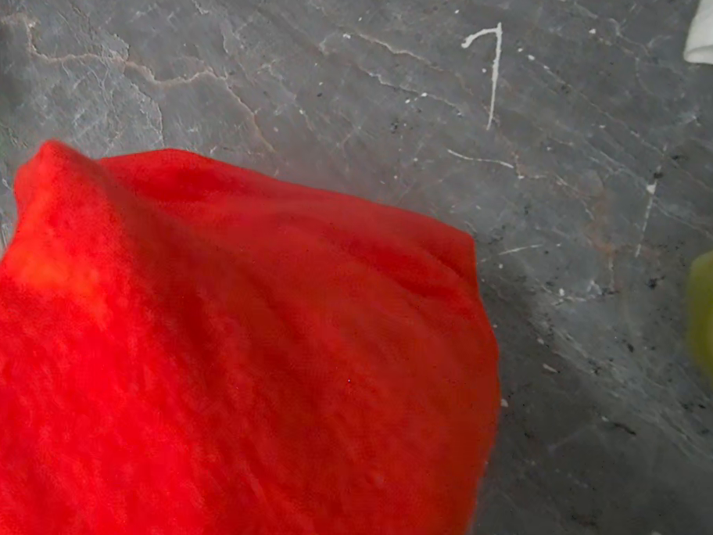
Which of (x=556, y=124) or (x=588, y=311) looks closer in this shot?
(x=588, y=311)

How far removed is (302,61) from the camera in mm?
342

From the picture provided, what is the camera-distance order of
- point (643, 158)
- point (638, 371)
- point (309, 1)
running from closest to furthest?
1. point (638, 371)
2. point (643, 158)
3. point (309, 1)

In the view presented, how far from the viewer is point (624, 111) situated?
33.5 cm

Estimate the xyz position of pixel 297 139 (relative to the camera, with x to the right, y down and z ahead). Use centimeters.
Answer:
(-3.7, -7.3, 32.4)

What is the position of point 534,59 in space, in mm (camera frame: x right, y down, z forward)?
(93, -112, 345)

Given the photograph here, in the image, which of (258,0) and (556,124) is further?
(258,0)

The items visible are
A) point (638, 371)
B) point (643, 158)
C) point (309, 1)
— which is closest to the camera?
point (638, 371)

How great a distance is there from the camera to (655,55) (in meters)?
0.347

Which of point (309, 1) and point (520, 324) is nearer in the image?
point (520, 324)

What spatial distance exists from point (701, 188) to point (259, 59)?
0.776 ft

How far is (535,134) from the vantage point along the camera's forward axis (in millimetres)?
329

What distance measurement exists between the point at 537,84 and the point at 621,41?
0.157 feet

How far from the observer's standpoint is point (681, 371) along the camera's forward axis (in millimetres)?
292

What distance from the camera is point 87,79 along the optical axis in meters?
0.334

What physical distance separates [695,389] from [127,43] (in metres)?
0.361

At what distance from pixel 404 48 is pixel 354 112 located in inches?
2.03

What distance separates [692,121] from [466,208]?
0.114 m

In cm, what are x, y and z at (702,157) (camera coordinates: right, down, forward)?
(15.7, -5.2, 32.8)

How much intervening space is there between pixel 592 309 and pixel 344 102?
0.527 feet

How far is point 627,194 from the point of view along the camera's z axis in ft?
1.048

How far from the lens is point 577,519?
270 mm

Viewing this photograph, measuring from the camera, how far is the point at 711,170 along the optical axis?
32.6cm
